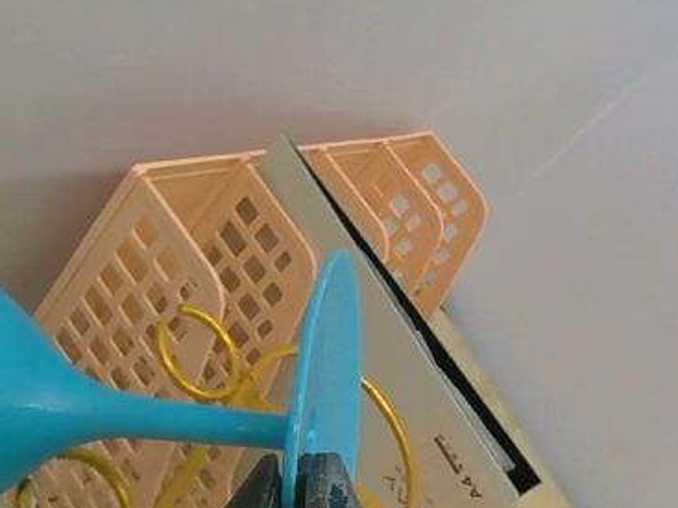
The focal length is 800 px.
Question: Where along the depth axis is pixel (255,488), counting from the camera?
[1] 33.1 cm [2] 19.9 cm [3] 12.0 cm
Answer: [3]

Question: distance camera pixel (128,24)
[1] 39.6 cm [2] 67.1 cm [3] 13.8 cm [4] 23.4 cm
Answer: [1]

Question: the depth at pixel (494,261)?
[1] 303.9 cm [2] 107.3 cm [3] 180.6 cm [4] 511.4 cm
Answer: [2]

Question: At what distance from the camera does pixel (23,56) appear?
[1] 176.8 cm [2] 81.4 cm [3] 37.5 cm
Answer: [3]

